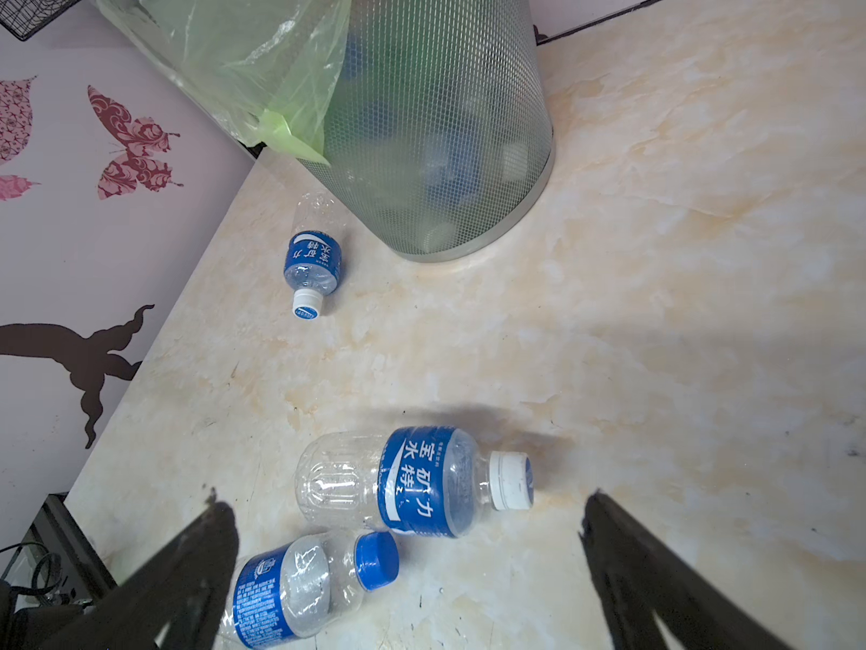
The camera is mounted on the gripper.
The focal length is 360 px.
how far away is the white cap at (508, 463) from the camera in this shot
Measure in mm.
217 millimeters
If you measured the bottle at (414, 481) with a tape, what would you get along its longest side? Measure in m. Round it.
0.16 meters
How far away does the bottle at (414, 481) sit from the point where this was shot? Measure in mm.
219 millimeters
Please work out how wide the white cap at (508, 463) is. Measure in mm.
24 millimeters
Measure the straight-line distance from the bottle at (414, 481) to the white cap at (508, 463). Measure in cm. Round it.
6 centimeters
